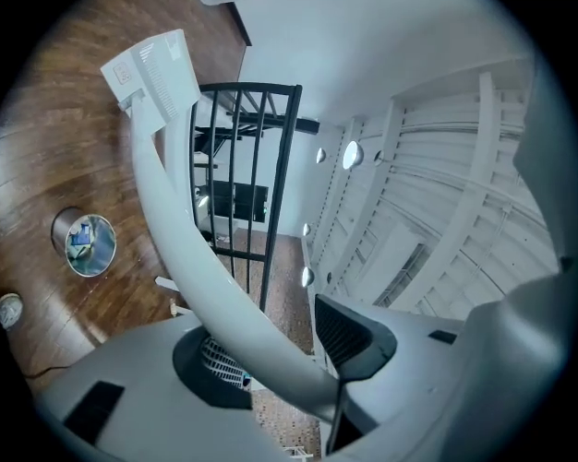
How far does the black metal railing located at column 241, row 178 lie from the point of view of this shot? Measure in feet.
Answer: 17.2 ft
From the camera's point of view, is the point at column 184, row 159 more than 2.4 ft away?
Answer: yep
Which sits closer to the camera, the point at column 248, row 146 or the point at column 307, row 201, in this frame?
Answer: the point at column 248, row 146
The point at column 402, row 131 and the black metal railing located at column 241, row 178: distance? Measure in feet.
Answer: 17.4 ft
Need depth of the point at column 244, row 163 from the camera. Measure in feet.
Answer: 16.1 ft
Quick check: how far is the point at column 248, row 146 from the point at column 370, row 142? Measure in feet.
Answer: 13.3 ft
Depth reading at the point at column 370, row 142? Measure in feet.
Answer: 9.8 ft
